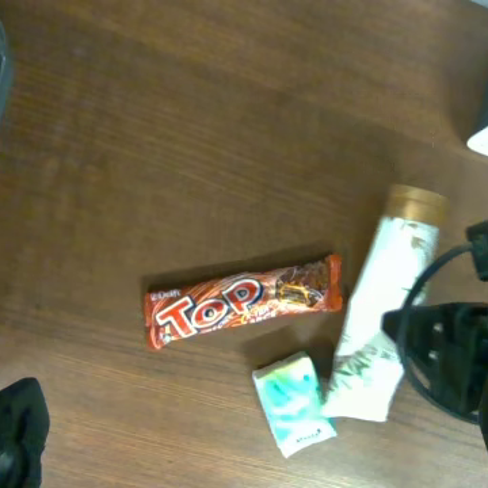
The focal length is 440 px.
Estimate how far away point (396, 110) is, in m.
0.422
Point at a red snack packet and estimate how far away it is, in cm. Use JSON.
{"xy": [236, 300], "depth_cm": 38.3}
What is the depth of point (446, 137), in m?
0.430
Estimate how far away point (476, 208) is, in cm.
43.5
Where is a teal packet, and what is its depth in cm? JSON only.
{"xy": [285, 380], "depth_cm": 38.8}
